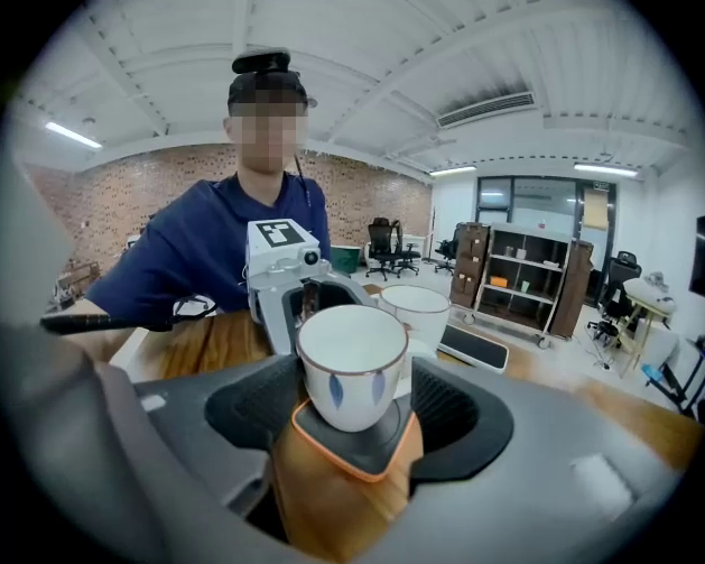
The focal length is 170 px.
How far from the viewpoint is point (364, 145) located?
10.010ft

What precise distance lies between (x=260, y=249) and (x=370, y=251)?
10.890 ft

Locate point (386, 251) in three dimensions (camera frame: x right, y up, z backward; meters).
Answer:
(0.676, 0.608, -3.316)

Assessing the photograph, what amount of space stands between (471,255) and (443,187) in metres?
3.85

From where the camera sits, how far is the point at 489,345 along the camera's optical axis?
0.799 feet

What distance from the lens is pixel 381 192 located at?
3724 millimetres

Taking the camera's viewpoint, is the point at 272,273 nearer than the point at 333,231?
Yes

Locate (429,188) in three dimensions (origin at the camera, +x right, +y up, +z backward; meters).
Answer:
(2.254, 2.709, -4.274)

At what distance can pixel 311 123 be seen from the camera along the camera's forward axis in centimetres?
231.0

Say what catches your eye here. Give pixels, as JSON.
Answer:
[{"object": "cup", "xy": [352, 362]}]

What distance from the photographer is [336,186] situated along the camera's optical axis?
328.3 centimetres

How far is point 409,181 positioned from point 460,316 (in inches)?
152.53

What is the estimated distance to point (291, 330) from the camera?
5.64 inches

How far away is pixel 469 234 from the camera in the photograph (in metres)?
1.37

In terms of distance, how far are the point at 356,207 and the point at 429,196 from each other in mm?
2436

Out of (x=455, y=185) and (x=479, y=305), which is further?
(x=455, y=185)

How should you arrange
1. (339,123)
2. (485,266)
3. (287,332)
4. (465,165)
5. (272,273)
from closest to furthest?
(287,332) → (272,273) → (485,266) → (339,123) → (465,165)

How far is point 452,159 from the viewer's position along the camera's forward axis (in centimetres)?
312.7
